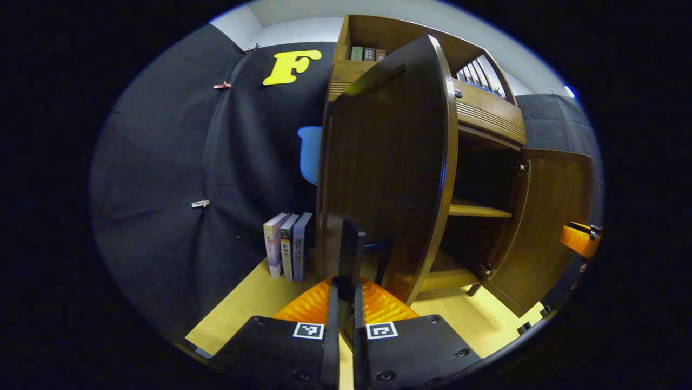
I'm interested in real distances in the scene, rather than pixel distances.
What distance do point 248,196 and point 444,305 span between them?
103.5 centimetres

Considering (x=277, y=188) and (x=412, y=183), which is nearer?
(x=412, y=183)

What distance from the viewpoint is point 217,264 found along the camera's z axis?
2.438 feet

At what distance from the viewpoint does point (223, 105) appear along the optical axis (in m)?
0.636

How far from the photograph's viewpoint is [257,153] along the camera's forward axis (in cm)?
76.0

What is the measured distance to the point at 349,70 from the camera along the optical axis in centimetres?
30.0

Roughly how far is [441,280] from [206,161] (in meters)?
1.176

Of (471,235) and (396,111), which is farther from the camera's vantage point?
(471,235)

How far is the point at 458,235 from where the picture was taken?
2.069 ft

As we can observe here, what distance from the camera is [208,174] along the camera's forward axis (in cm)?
68.1

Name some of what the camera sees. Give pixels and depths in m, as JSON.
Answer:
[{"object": "pale wooden floor", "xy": [243, 303], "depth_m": 0.383}]

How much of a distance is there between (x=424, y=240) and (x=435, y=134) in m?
0.080

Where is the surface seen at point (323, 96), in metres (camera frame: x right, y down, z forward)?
(-0.106, -0.568, 0.720)

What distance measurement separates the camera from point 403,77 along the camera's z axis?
0.114 meters

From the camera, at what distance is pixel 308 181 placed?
0.805 metres

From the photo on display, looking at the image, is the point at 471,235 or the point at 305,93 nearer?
the point at 471,235

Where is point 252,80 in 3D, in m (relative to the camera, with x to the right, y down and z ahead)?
(-0.513, -0.744, 0.648)

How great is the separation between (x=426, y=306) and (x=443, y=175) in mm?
594
